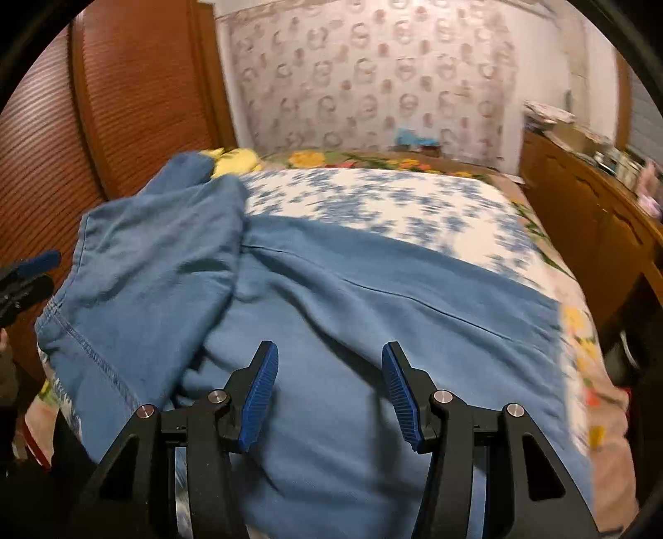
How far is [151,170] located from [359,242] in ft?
3.447

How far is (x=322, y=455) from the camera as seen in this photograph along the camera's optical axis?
0.110 m

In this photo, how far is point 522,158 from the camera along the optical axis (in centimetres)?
139.8

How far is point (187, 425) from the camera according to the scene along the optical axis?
6.3 cm

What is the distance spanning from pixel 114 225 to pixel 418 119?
6.416 ft

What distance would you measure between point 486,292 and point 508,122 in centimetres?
201.4

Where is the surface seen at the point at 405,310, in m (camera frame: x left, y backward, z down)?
(-0.055, -0.178, 0.017)

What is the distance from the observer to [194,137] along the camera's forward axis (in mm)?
1014

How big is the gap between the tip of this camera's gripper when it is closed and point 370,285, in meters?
0.086

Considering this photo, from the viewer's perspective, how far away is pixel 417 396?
0.079m

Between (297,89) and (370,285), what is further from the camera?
(297,89)

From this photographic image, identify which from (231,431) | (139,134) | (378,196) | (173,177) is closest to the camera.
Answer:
(231,431)

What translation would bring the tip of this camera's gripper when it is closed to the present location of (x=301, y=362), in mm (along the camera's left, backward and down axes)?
(16, -18, 7)

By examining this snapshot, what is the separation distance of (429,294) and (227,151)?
4.508 feet

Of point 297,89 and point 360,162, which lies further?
point 297,89

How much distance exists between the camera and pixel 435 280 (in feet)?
0.657

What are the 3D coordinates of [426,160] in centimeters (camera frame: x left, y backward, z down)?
(-56.0, -130.3, -70.4)

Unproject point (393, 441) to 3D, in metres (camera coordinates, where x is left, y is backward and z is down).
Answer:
(-0.033, -0.113, 0.077)

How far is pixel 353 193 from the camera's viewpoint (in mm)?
324

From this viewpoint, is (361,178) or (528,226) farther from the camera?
(528,226)

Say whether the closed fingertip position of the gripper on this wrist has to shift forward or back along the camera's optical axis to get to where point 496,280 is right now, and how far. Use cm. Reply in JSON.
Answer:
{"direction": "forward", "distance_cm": 6.1}

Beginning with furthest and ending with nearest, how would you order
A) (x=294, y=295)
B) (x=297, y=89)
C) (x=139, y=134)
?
(x=297, y=89)
(x=139, y=134)
(x=294, y=295)

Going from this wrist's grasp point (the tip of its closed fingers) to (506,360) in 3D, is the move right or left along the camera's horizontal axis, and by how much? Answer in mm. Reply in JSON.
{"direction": "right", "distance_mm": 115}

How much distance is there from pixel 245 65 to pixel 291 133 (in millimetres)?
750

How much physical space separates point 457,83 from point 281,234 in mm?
1936

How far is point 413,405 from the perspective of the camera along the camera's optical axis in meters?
0.076

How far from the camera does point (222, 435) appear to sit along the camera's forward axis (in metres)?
0.064
